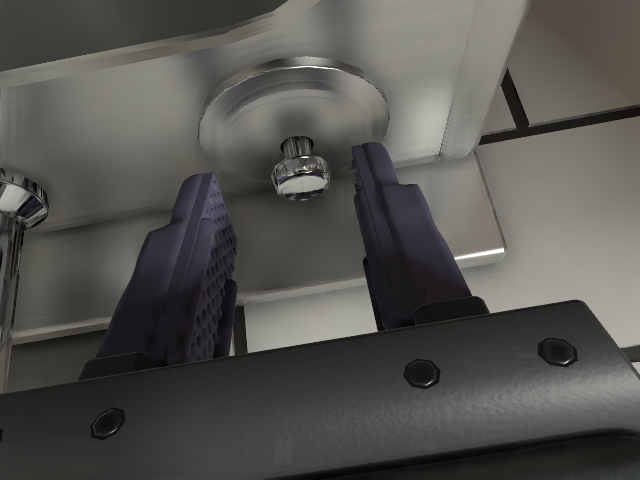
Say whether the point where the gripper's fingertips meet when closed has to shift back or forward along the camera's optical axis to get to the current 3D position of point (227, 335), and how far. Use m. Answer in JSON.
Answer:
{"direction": "back", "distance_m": 0.033}

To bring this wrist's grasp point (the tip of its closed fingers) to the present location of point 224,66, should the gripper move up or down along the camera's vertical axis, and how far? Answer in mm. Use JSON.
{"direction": "up", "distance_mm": 36}

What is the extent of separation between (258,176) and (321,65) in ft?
0.189

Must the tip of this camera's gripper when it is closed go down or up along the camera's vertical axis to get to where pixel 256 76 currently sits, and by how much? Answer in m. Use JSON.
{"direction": "up", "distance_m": 0.033}

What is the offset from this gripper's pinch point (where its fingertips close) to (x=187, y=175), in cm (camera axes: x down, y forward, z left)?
(-1.1, 3.2, 4.4)

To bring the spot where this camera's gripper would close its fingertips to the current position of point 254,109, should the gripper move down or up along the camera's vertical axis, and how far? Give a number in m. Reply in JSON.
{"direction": "up", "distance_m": 0.026}

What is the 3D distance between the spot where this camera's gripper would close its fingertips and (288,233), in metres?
0.045

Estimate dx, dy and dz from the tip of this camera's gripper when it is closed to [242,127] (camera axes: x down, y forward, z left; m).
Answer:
(-0.022, -0.003, 0.016)

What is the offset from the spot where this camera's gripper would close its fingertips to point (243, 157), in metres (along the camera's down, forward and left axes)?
(-0.015, 0.013, 0.018)

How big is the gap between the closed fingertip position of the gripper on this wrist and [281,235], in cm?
4.5

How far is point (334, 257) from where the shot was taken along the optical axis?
189mm

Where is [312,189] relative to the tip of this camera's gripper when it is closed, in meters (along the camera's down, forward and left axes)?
(-0.002, 0.003, -0.007)

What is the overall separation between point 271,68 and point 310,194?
0.143 ft

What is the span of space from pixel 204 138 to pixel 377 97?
0.059 meters

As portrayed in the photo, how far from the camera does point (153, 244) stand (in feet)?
0.378

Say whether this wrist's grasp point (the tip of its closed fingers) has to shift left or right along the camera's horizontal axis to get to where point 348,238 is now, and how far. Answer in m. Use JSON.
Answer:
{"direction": "right", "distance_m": 0.022}

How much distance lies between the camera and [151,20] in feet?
0.424

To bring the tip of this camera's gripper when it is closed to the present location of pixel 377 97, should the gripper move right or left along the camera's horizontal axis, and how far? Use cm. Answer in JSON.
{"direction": "right", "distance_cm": 2.8}

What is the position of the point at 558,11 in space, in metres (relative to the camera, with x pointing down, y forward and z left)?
(-0.121, 0.243, -0.126)

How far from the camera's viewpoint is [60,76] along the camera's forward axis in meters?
0.130
